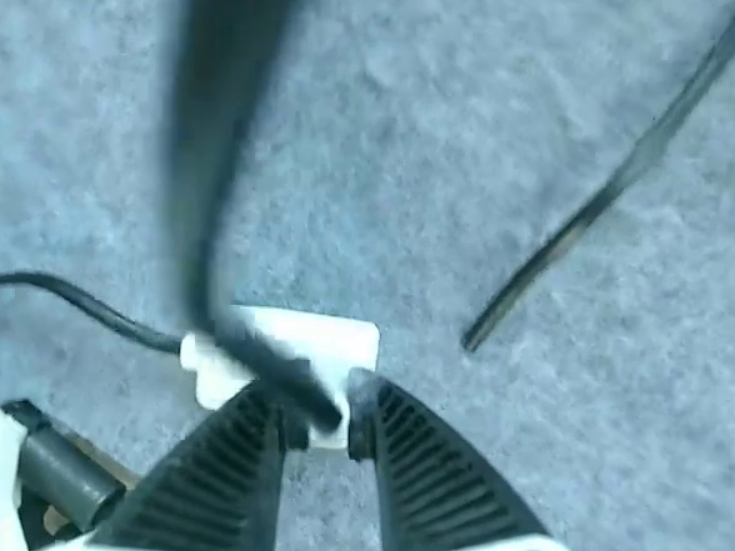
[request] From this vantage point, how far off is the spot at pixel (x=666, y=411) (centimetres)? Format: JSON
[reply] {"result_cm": 14.6}
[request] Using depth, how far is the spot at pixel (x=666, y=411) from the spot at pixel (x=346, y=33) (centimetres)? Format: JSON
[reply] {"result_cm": 13.1}
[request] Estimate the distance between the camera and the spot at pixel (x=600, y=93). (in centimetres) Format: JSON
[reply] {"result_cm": 14.4}
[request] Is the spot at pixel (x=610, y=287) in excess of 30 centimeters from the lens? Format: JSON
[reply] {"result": false}
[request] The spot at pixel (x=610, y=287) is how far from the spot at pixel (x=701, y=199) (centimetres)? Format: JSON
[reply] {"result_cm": 3.1}
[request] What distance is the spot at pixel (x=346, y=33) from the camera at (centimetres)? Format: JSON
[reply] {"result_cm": 15.3}
